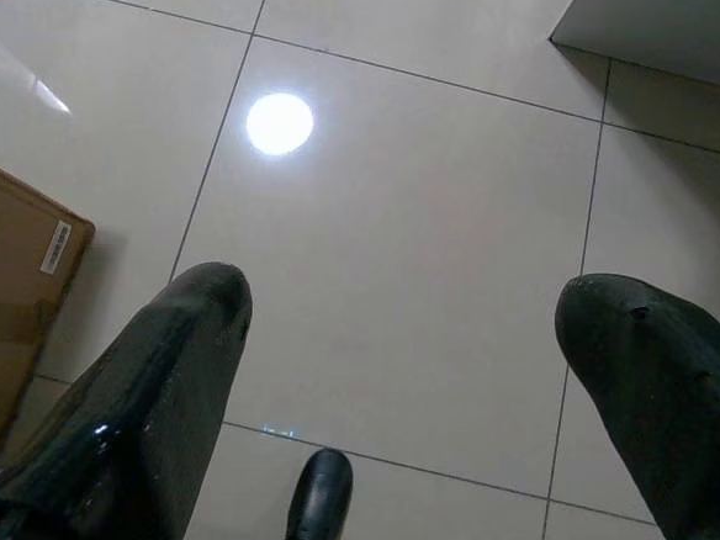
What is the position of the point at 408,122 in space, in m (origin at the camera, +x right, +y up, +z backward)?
(0.073, 0.219, -0.745)

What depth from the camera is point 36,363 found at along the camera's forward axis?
0.671m

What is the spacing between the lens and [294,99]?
2.462 ft

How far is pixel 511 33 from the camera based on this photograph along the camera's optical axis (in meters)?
0.774

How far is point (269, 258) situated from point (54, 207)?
10.66 inches

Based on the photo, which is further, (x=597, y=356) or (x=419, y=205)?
(x=419, y=205)

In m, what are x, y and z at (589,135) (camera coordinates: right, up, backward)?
(0.353, 0.207, -0.759)

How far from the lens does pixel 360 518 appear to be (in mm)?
645

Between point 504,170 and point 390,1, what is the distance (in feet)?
1.061

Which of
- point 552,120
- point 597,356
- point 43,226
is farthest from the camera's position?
point 552,120

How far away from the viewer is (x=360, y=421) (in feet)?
2.185

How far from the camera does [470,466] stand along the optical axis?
0.659 metres

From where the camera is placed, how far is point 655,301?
76 millimetres

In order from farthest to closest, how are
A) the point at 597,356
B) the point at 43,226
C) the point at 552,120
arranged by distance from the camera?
the point at 552,120, the point at 43,226, the point at 597,356

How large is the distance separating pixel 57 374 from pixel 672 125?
3.200 ft

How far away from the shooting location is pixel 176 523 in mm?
75

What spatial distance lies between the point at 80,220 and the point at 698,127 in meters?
0.944

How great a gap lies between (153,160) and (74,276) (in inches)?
7.65

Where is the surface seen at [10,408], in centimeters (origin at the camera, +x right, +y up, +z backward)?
(-44.4, -17.6, -65.0)

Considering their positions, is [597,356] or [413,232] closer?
[597,356]

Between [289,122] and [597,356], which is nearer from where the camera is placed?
[597,356]

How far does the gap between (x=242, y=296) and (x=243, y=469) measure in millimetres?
622

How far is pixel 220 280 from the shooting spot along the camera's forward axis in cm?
9.3
